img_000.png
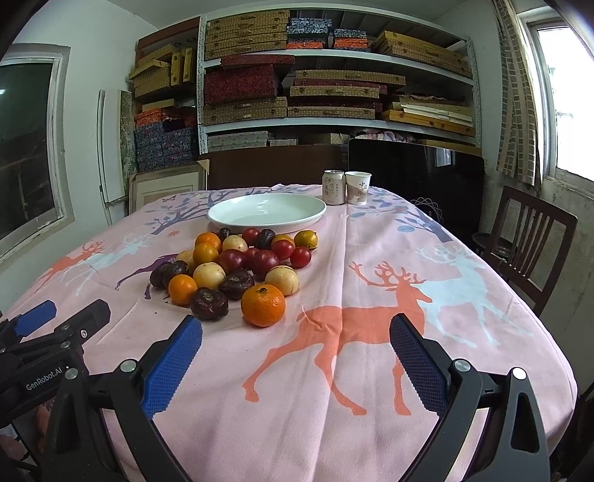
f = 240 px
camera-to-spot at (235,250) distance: 0.314 meters
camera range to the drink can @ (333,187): 0.613 meters
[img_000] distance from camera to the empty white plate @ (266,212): 0.565 meters
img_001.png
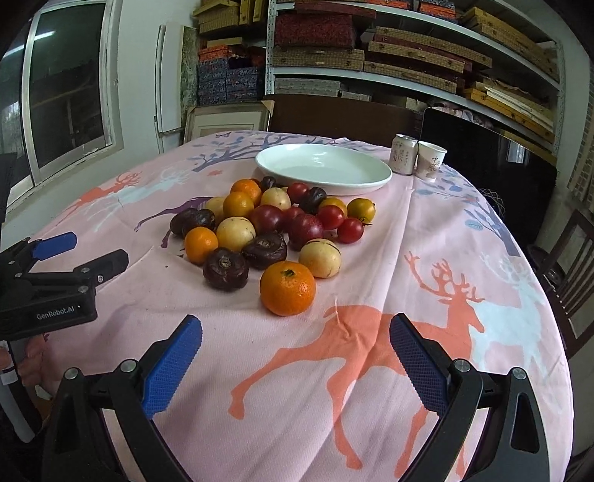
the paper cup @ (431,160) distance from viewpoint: 0.451 meters
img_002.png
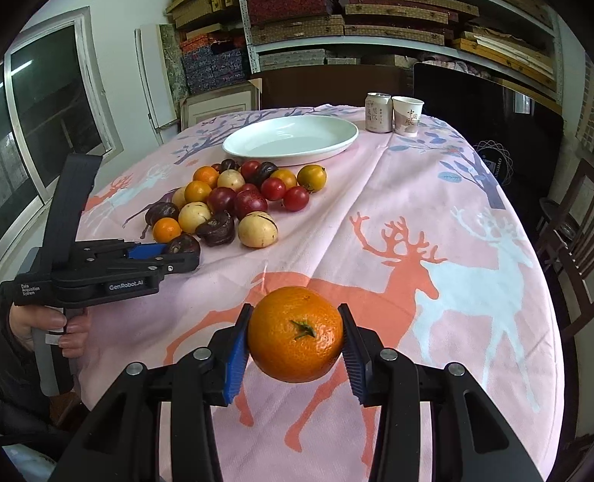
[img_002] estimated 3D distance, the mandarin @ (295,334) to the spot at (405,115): 0.504 meters
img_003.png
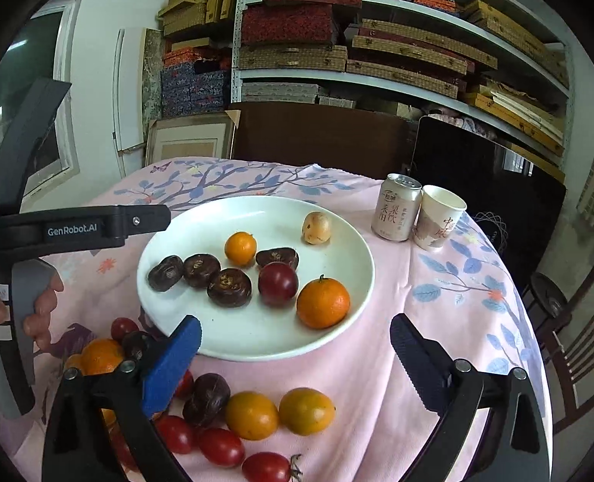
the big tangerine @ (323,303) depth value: 0.183 meters
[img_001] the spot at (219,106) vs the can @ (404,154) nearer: The can @ (404,154)
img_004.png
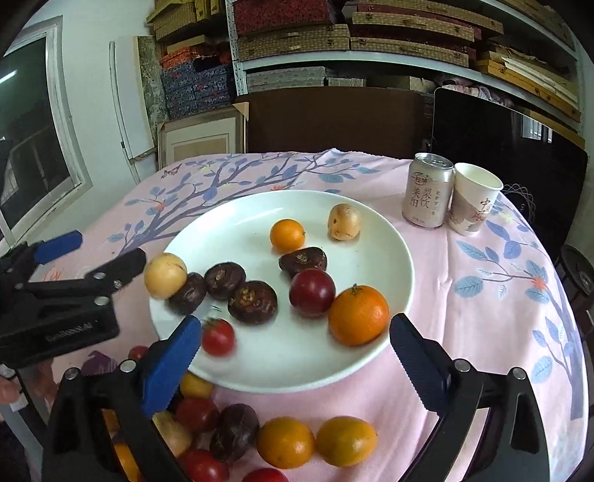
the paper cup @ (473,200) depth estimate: 0.229 meters
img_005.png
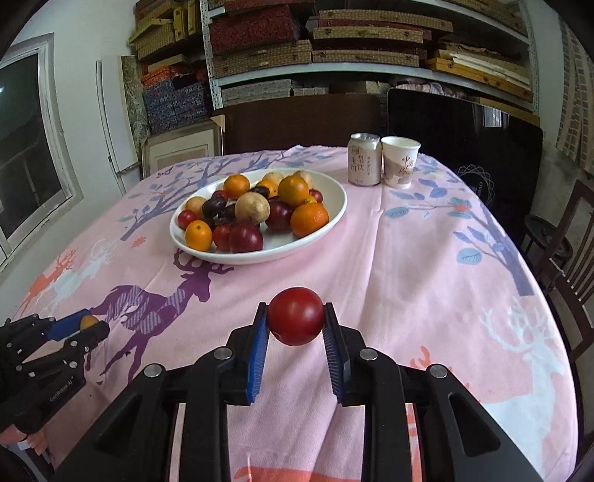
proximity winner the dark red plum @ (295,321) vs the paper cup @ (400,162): The dark red plum
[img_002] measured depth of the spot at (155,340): 0.163 meters
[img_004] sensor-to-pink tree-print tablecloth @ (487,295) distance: 0.184 meters
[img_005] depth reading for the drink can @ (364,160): 0.389 meters
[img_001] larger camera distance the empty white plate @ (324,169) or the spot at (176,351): The empty white plate @ (324,169)
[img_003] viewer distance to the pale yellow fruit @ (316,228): 0.290 meters
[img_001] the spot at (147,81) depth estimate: 1.009 meters
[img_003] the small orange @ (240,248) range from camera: 0.250 meters
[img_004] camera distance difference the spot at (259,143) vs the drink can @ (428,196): 0.855 meters
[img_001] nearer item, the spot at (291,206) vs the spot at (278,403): The spot at (278,403)
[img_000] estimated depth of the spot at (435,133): 1.229 meters
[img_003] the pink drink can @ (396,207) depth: 0.308 meters
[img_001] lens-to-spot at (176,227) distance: 0.254 meters
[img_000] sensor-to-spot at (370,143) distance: 1.220 meters
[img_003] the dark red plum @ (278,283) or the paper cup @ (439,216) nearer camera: The dark red plum
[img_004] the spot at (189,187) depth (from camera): 0.445 meters
